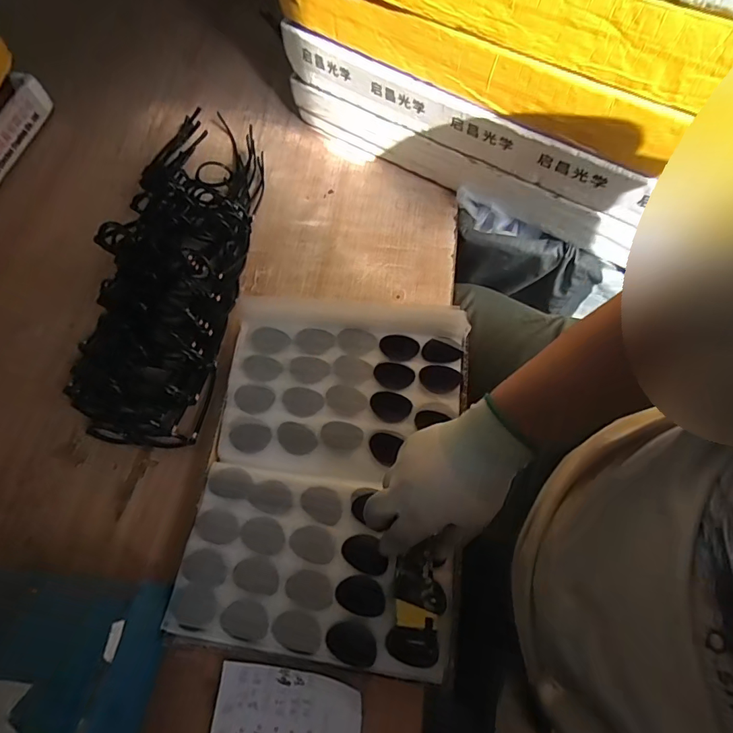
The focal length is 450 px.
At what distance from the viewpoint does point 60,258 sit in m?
0.702

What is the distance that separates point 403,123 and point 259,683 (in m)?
0.715

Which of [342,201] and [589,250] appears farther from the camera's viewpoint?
[342,201]

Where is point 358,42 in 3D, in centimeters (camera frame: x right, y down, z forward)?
(-1.1, -41.9, 58.5)

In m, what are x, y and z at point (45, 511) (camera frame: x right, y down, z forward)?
(-0.386, 0.174, 0.542)

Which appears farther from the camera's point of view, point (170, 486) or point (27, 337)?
point (27, 337)

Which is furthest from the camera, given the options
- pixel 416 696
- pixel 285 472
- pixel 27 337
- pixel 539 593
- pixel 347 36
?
pixel 27 337

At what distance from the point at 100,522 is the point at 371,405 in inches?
13.67

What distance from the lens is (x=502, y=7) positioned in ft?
1.465

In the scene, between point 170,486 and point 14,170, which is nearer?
point 170,486

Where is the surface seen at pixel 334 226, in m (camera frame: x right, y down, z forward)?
(-0.049, -0.216, 0.694)

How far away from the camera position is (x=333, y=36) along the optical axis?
599mm

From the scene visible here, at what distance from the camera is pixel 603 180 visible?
536 millimetres

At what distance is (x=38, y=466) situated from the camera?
0.567 m

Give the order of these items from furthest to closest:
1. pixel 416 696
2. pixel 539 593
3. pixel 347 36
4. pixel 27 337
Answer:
pixel 27 337, pixel 347 36, pixel 416 696, pixel 539 593

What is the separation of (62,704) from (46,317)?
19.97 inches

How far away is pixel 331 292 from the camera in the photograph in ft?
2.123

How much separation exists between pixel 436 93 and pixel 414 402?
1.289 feet

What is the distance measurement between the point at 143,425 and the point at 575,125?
0.610m

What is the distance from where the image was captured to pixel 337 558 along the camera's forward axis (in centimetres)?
46.6

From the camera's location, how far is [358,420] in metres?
0.528

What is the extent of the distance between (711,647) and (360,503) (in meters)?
0.308

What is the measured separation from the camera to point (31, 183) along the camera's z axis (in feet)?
2.519
